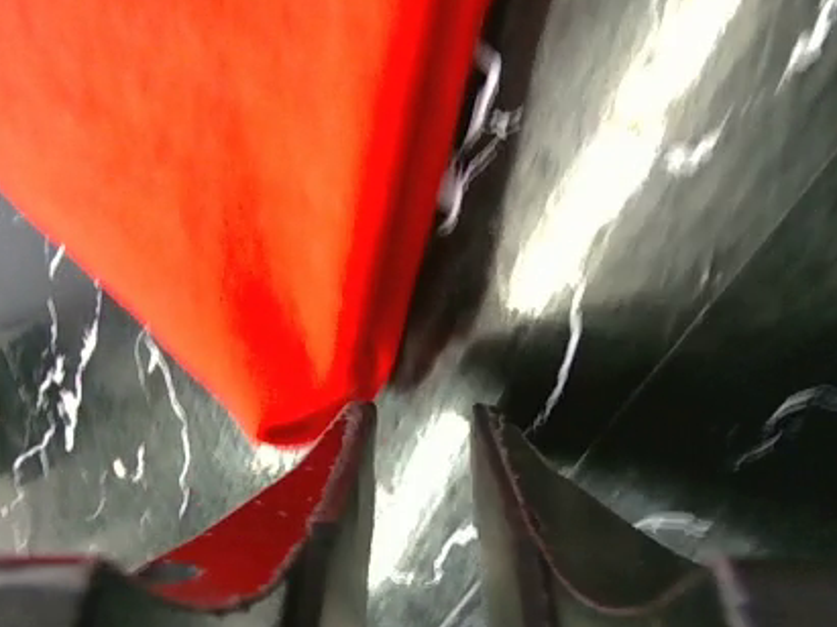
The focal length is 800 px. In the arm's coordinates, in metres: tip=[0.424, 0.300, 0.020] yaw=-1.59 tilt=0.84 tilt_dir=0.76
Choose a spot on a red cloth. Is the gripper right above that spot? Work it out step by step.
Red cloth: at (190, 31)
Going straight down, the gripper lands at: (453, 403)
Error right in the image ≈ -0.052 m
Error up in the image ≈ 0.070 m
Image right, in the arm's axes = (cos(yaw), sin(yaw)) = (cos(-1.59), sin(-1.59)) = (-0.019, -1.000)
Image up, in the arm's axes = (-sin(yaw), cos(yaw)) = (1.000, -0.019)
Move = error right · image right + error up · image up = -0.052 · (-0.019, -1.000) + 0.070 · (1.000, -0.019) = (0.071, 0.051) m
New position = tip + move = (0.424, 0.300) + (0.071, 0.051) = (0.495, 0.351) m
Length of the move = √(0.071² + 0.051²) = 0.087 m
Lined up (within 0.02 m)? 0.087 ≥ 0.02, so no
